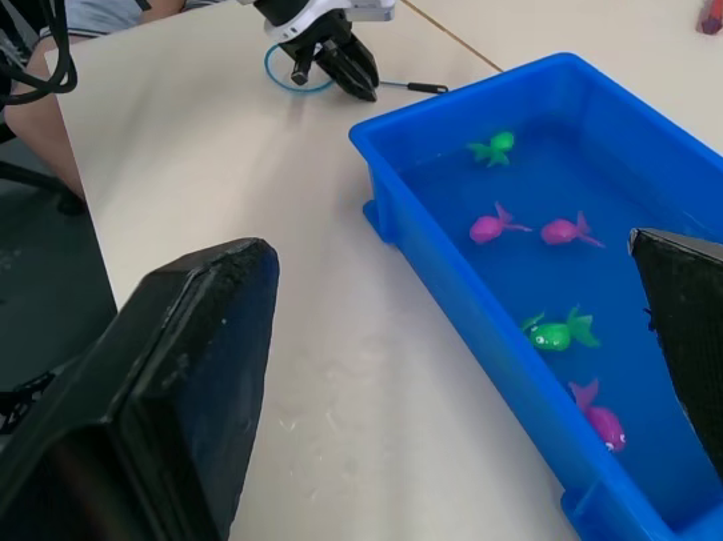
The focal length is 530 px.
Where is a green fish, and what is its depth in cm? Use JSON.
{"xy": [502, 141], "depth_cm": 41.3}
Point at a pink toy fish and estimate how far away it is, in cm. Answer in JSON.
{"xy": [603, 420], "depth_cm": 28.4}
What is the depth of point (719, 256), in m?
0.07
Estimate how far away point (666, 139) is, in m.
0.36
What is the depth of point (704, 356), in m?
0.07
